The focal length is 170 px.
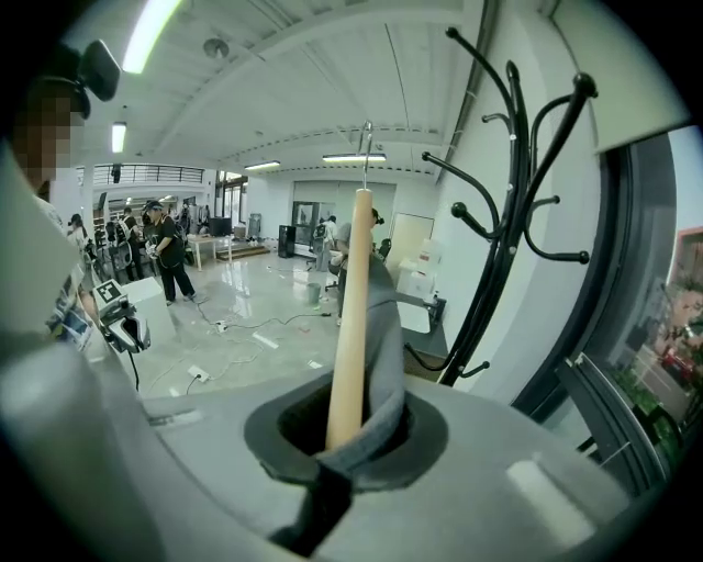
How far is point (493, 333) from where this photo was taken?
1.516 ft

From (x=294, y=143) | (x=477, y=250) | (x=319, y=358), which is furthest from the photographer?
(x=294, y=143)

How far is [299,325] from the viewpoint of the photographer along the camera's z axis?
6.708 feet

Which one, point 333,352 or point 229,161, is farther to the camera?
point 229,161

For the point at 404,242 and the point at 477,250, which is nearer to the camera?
the point at 477,250

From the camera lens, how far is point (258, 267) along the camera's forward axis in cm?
384.5

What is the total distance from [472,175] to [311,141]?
2.837 m

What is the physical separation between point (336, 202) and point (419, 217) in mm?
2418

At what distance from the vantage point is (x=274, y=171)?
4.734 m

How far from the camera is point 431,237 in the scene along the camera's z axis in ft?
11.387

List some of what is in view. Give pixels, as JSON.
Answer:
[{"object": "black coat rack", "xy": [513, 187]}]

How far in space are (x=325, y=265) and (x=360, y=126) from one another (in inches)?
119.58

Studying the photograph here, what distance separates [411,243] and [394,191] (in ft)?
4.983

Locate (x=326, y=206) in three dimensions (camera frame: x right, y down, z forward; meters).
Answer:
(-0.783, -2.231, 4.706)

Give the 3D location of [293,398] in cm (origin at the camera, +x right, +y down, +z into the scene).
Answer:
(-2.5, 4.9, 5.9)

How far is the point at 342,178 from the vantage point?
4.239 meters

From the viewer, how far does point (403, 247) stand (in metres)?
3.730

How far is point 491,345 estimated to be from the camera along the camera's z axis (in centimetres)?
45.1
